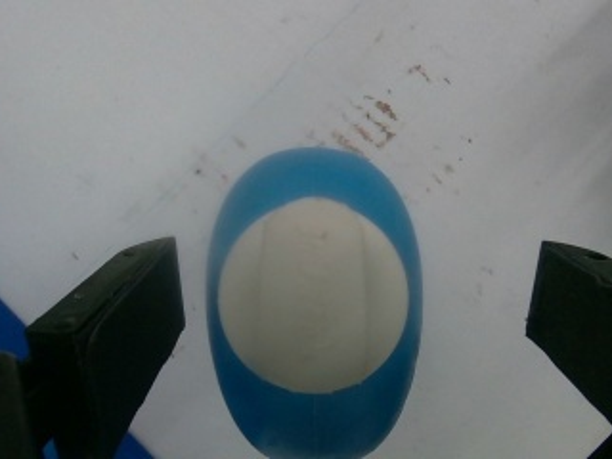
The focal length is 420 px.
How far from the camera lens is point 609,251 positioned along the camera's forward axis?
25.6cm

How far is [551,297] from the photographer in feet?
0.29

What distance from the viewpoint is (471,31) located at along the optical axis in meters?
0.27

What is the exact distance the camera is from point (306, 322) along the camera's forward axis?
0.06 m

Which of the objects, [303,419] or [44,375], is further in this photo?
[303,419]

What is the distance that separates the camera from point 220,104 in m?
0.27

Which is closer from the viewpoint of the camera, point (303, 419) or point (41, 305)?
point (303, 419)

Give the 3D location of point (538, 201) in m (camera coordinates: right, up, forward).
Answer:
(0.147, 0.018, 0.259)

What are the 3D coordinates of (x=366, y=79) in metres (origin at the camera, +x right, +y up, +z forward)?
(0.039, 0.097, 0.266)

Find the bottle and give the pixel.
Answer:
(318, 402)

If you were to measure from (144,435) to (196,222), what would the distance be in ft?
0.44

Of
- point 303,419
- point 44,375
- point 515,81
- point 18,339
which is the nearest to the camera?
point 44,375

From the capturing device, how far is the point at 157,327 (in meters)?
0.09

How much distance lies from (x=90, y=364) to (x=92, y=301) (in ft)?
0.04

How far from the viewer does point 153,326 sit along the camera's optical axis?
8.5cm

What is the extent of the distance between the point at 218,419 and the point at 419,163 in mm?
203

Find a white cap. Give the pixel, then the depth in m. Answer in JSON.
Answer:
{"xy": [314, 293], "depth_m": 0.062}

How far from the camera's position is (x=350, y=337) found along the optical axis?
0.06 meters

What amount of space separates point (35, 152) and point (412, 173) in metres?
0.24
